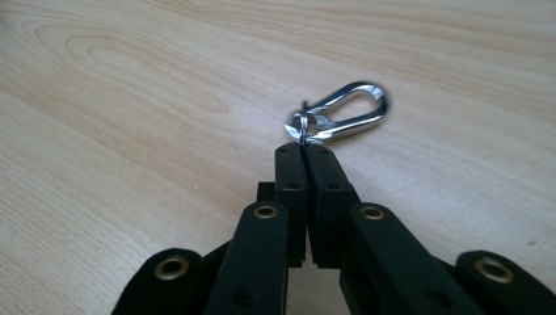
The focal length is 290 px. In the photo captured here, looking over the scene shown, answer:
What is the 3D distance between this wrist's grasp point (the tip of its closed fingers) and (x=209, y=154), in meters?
0.05

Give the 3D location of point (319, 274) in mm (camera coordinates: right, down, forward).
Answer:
(16, 44, 106)

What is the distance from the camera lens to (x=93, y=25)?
18.1cm

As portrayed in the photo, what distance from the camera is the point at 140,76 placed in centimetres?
15.8

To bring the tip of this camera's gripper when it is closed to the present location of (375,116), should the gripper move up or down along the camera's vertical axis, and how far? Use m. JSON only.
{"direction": "up", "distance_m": 0.025}

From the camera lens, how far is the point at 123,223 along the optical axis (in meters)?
0.12

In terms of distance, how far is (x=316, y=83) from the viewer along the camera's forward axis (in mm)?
142

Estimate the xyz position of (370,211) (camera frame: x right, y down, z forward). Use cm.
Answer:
(2.4, 1.4, 7.3)

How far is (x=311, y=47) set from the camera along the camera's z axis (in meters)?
0.15

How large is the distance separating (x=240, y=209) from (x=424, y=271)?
0.262 ft

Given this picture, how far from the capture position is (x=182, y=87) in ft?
0.50

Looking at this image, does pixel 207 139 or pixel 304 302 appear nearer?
pixel 304 302

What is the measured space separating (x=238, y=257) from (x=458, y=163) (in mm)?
103

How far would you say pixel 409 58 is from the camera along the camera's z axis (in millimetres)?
141

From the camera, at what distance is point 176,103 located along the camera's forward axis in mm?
147

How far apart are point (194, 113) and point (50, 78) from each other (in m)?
0.10

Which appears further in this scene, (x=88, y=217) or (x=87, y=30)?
(x=87, y=30)

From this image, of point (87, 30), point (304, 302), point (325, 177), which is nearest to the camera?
point (325, 177)

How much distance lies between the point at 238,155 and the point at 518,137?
0.12 meters

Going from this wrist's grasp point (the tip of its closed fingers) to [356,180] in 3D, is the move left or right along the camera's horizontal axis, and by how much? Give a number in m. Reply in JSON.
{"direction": "right", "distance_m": 0.024}

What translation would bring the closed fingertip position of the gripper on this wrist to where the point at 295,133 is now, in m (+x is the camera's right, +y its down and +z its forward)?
(-0.001, -0.016, 0.003)

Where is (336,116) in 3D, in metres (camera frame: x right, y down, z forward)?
(0.027, -0.019, 0.130)

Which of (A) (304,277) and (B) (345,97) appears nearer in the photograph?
(A) (304,277)

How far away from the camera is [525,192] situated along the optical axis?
0.11m

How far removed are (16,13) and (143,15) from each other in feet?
0.32

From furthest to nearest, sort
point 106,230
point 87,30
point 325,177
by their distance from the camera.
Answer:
point 87,30 > point 106,230 > point 325,177

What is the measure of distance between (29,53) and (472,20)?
25.8 cm
